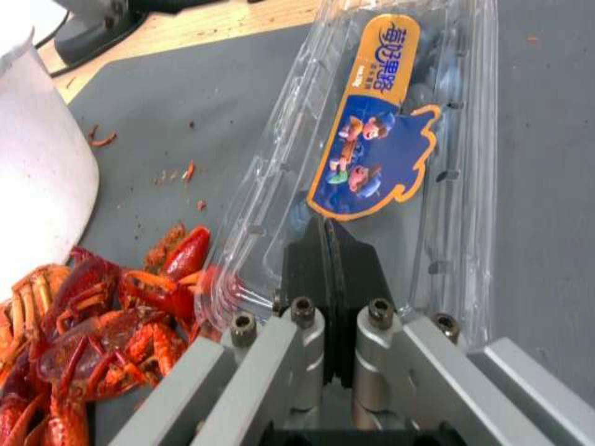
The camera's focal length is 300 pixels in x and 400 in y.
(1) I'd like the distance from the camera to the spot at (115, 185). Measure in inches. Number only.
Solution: 9.6
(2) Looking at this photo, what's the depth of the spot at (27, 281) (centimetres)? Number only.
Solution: 16.6
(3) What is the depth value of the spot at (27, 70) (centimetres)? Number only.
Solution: 18.6
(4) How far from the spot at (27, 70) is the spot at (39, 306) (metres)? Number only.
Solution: 0.112
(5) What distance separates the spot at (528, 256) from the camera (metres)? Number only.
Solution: 0.127
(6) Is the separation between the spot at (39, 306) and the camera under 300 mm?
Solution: yes
